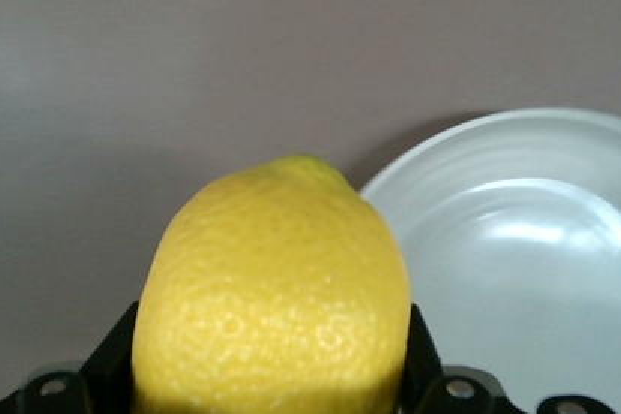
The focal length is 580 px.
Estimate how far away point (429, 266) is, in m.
0.246
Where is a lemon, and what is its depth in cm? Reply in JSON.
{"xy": [273, 318], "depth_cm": 10.7}
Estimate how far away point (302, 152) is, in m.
0.254
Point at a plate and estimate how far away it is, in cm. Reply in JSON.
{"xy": [584, 261], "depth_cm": 24.9}
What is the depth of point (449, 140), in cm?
23.2
